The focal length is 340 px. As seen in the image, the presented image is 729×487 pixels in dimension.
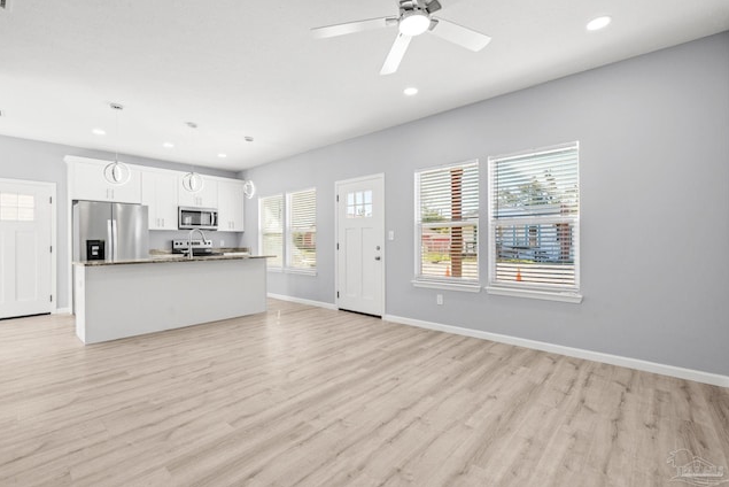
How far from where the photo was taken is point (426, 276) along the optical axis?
4.56 m

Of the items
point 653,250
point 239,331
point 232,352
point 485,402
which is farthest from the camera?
point 239,331

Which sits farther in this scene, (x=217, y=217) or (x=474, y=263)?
(x=217, y=217)

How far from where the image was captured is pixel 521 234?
3739 millimetres

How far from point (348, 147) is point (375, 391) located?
13.1ft

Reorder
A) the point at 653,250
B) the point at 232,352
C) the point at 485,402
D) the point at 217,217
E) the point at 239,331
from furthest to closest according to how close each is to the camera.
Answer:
the point at 217,217 → the point at 239,331 → the point at 232,352 → the point at 653,250 → the point at 485,402

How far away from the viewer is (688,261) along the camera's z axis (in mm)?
2858

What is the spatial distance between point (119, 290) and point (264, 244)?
11.1 ft

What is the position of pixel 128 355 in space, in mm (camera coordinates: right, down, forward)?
(-2394, 1133, 3461)

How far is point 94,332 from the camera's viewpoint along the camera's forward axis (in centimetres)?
386

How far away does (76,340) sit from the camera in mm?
4008

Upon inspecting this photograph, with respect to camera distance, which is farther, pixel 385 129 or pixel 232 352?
pixel 385 129

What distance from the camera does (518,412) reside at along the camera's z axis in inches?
90.7

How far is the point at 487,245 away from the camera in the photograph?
398 centimetres

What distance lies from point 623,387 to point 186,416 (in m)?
3.24

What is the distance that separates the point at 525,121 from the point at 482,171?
2.21 feet

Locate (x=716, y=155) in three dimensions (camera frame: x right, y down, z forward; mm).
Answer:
(2817, -702, 2738)

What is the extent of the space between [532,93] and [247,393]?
398 centimetres

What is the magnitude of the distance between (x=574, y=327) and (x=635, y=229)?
3.52 ft

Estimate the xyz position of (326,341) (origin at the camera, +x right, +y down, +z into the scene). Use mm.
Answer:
(-433, 1121, 3909)

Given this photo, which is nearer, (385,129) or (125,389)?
(125,389)

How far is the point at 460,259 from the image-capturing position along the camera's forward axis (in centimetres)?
425

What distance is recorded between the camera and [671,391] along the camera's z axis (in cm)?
264
